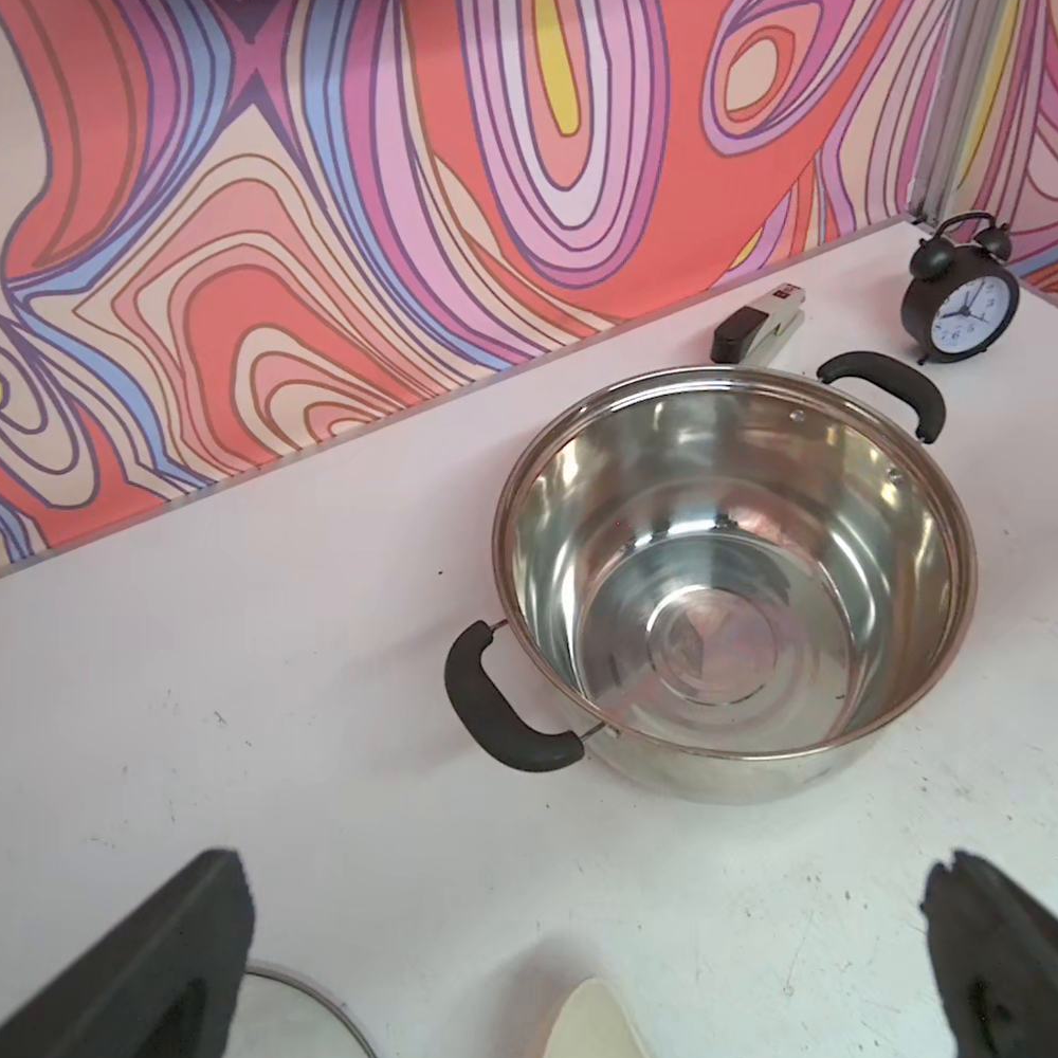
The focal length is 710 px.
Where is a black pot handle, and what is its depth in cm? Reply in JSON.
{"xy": [518, 746], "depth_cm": 31.6}
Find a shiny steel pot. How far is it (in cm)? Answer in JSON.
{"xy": [730, 529], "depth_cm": 51.9}
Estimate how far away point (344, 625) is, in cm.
51.3
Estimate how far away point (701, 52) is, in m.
0.635
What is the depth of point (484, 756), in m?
0.440
